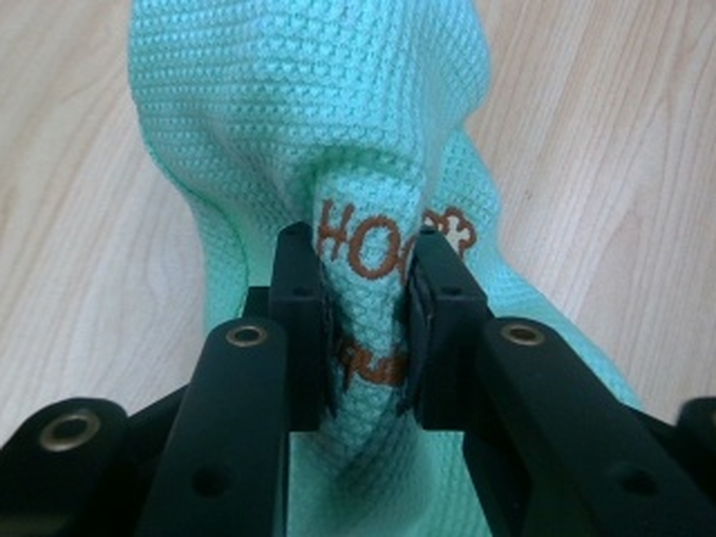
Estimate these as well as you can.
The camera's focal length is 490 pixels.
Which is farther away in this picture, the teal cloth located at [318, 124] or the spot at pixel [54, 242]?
The spot at pixel [54, 242].
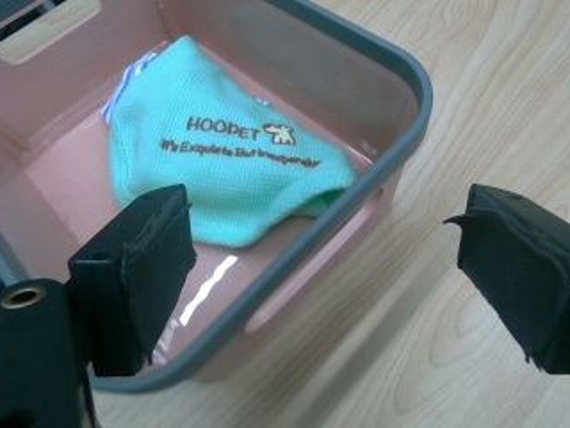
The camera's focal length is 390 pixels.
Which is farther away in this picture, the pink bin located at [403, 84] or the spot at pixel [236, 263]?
The spot at pixel [236, 263].
